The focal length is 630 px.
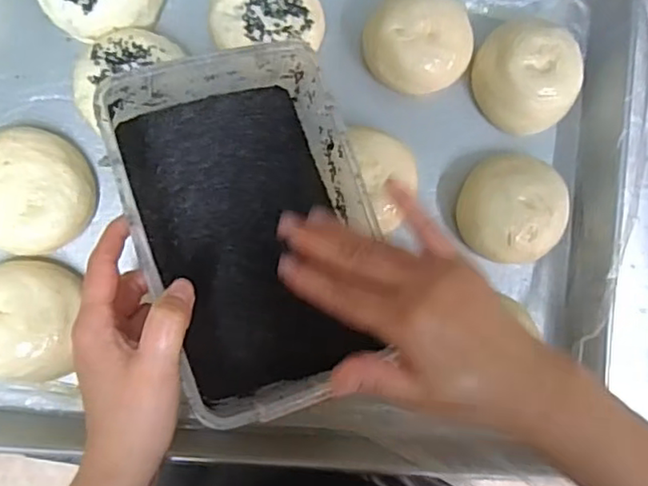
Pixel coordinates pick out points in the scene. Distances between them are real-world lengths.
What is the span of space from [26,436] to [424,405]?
0.35 metres

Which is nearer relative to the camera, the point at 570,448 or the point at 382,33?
the point at 570,448

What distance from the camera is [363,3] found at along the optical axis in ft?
1.63

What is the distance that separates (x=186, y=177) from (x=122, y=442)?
16.3 centimetres

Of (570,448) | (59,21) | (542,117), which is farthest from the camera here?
(542,117)

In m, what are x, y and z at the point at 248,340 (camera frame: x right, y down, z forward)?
(-0.048, 0.062, 0.397)

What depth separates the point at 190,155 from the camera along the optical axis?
39.9 centimetres

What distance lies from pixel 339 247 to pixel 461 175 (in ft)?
0.62

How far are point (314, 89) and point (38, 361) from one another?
27.1 cm

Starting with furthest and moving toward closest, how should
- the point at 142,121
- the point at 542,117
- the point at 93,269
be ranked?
the point at 542,117 → the point at 142,121 → the point at 93,269

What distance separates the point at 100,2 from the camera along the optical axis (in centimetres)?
43.6

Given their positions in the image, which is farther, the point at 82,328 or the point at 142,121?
the point at 142,121

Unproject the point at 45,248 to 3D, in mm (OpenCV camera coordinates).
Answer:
(-199, 4, 447)

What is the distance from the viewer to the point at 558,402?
1.064 feet

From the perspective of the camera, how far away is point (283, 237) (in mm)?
359

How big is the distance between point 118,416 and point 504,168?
326 mm

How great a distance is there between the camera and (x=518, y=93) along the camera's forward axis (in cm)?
48.0

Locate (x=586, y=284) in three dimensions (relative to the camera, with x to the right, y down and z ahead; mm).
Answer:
(204, 32, 486)

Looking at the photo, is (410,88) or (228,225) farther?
(410,88)

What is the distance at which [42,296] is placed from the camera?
0.44 meters

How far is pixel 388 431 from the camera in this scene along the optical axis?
0.47m

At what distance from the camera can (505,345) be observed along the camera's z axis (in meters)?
0.32
